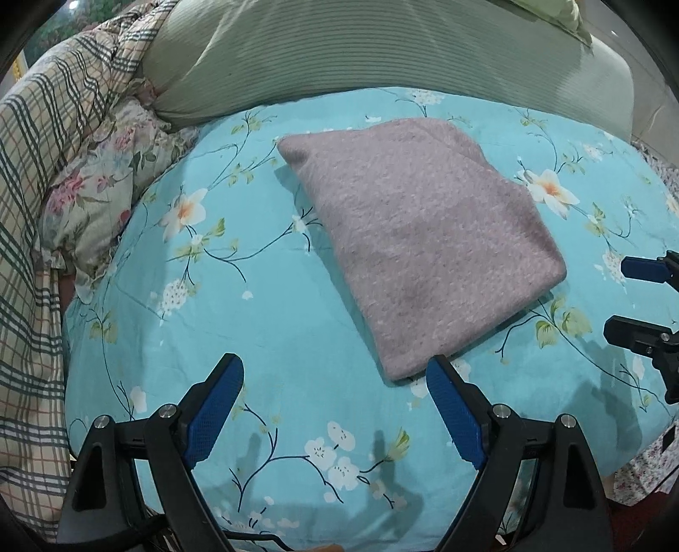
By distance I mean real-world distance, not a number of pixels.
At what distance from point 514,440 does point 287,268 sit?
0.253 metres

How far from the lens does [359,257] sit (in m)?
0.221

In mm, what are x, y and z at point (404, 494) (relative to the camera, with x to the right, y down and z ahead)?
(55, 162, 149)

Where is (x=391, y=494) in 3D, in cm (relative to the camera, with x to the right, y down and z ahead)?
(4.4, 16.1, 15.1)

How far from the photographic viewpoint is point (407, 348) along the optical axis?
0.195 meters

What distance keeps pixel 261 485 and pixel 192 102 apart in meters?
0.676

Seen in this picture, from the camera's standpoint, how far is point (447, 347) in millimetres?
190

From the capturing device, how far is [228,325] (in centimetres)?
25.0

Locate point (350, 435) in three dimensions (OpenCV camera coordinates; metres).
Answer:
(0.013, 0.119, 0.183)

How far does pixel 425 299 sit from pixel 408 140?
0.685 ft

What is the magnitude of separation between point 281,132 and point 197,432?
45.0 centimetres

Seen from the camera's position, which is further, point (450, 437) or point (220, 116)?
point (220, 116)

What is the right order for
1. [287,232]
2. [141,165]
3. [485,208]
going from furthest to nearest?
[141,165] → [287,232] → [485,208]

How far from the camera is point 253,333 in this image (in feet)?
0.794

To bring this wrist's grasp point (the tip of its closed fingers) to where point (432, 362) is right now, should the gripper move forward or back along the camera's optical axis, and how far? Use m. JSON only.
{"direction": "back", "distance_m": 0.023}

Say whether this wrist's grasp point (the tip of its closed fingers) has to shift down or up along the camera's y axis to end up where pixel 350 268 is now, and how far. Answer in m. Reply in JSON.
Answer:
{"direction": "up", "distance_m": 0.049}

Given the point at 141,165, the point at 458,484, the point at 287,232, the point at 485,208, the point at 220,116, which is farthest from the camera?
the point at 220,116

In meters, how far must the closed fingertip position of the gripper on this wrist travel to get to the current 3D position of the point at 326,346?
0.098

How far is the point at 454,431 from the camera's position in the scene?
3.12 inches

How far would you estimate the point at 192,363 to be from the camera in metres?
0.233

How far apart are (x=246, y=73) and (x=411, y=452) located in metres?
0.634

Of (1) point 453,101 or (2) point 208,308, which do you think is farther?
(1) point 453,101

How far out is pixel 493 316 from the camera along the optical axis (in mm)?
191

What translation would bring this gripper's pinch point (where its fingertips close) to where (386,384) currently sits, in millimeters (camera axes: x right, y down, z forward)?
(43, 46, 71)

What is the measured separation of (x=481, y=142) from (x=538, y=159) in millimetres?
109

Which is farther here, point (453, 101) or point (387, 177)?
point (453, 101)

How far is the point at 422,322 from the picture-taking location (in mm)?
201
